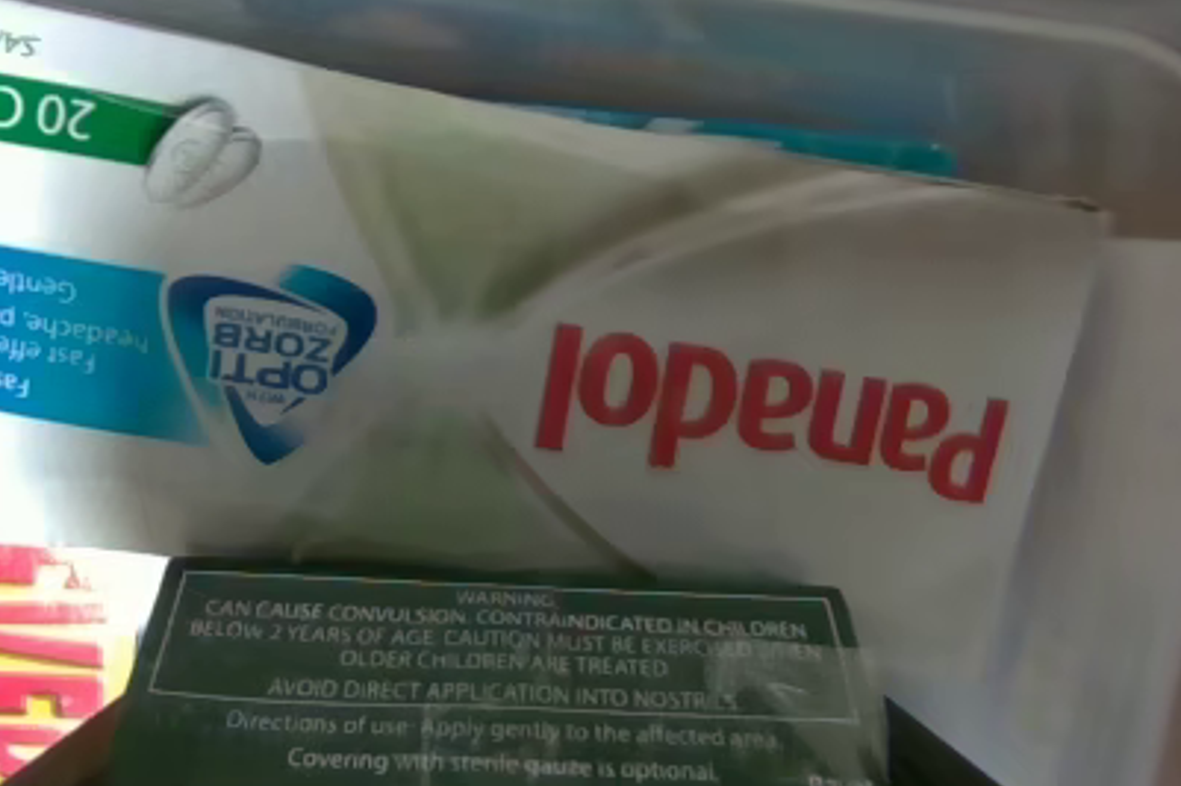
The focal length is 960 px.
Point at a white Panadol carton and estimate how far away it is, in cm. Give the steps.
Location: (257, 304)
Edges: (364, 557), (454, 101)
Size in pixels = sqrt((454 - 364)^2 + (557 - 101)^2) = 465 px
True size ≈ 4.2 cm
Distance = focal length * true size / size in pixels = 960 * 4.2 / 465 = 8.7 cm
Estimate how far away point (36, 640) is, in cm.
11.7
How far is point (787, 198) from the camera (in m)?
0.084
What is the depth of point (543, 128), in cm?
8.3
